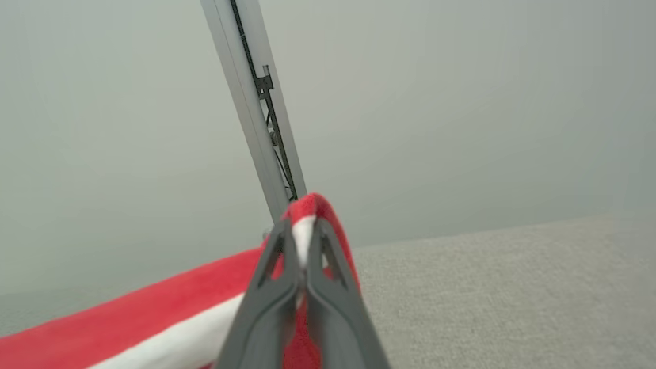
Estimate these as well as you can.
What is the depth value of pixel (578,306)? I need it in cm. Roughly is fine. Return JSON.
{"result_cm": 24}
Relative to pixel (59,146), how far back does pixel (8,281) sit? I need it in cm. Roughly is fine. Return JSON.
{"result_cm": 12}
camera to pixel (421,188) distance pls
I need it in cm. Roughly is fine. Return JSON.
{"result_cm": 63}
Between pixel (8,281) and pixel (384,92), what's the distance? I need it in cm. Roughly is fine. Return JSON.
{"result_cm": 83}
